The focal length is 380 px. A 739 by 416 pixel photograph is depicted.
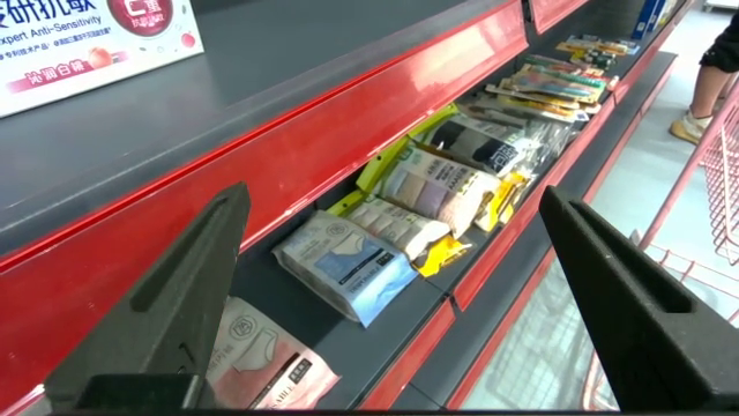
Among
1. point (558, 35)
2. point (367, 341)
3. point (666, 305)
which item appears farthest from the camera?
point (558, 35)

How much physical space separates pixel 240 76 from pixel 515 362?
106.0cm

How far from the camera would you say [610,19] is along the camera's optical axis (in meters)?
1.437

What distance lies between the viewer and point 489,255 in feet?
2.151

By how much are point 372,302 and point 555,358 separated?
75.0 cm

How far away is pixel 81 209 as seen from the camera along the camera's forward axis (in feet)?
0.394

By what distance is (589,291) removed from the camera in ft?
0.328

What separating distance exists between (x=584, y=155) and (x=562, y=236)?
1.541 metres

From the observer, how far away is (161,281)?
0.293 feet

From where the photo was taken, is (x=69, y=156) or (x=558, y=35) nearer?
(x=69, y=156)

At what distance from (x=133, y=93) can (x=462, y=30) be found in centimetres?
19.5

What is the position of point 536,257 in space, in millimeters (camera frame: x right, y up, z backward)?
(493, -124, -1105)

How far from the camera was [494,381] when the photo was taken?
0.984 m

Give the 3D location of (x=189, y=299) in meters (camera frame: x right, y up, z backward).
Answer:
(-0.040, -0.019, -0.087)

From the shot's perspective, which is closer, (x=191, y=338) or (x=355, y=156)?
(x=191, y=338)

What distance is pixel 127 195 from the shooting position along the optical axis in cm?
12.8

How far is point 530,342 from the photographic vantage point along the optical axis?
1061mm

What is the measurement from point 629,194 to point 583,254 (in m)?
1.702

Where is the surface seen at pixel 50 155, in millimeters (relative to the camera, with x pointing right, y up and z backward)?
(-117, 22, -142)

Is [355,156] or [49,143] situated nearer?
[49,143]

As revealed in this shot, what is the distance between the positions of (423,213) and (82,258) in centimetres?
58.9

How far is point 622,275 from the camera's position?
88 millimetres

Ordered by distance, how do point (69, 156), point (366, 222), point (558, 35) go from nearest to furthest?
point (69, 156), point (366, 222), point (558, 35)
